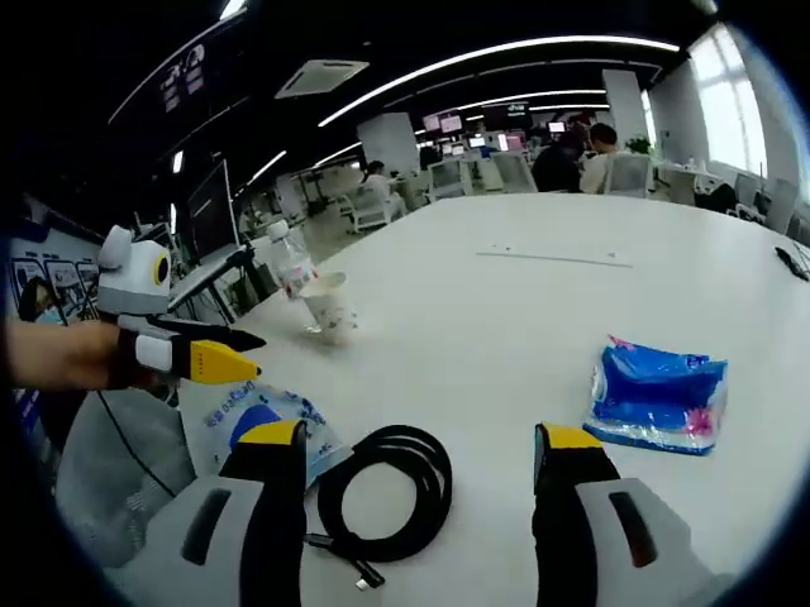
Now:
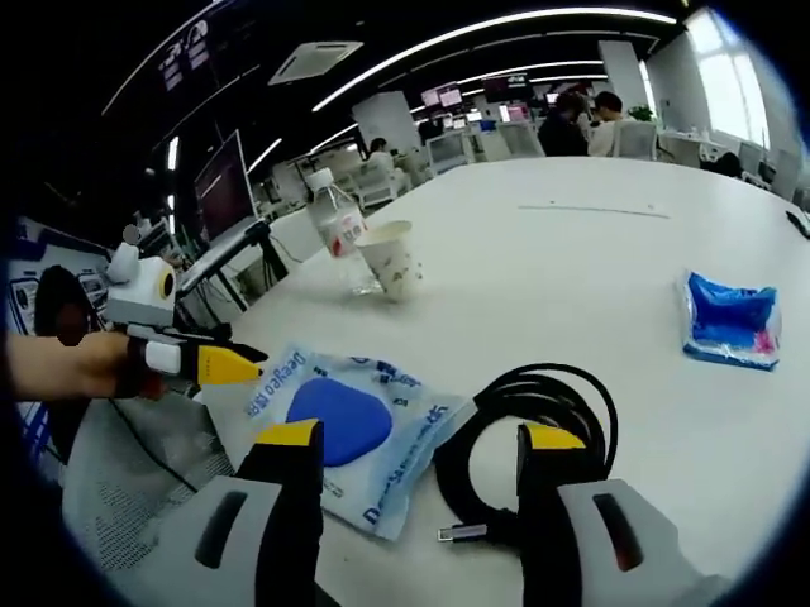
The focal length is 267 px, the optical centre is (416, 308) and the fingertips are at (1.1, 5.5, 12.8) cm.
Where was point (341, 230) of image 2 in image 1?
[292, 278]
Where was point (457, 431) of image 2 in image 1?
[333, 467]
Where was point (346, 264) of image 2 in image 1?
[297, 306]
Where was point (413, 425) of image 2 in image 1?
[310, 455]
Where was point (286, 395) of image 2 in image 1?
[237, 414]
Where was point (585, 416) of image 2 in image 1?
[444, 476]
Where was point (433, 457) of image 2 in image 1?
[314, 483]
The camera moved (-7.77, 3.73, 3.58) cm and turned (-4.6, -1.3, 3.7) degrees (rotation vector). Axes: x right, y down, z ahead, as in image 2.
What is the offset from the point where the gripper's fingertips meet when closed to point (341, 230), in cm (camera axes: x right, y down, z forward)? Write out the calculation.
In image 1: (292, 278)
Lens distortion: too large to triangulate
Estimated depth ≈ 31.1 cm
Right of the camera ≈ -9.3 cm
Down from the camera ≈ -9.6 cm
Offset = (right, down, depth) − fingertips = (-9.3, -9.6, 31.1) − (1.1, 5.5, 12.8) = (-10.4, -15.1, 18.3) cm
Would closing now pinch that exact spot? no
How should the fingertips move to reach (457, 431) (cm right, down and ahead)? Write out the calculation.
In image 1: (333, 467)
Lens distortion: too large to triangulate
Estimated depth ≈ 16.0 cm
Right of the camera ≈ 2.7 cm
Down from the camera ≈ 8.1 cm
Offset = (right, down, depth) − fingertips = (2.7, 8.1, 16.0) − (1.1, 5.5, 12.8) = (1.6, 2.6, 3.2) cm
Would closing now pinch that exact spot? no
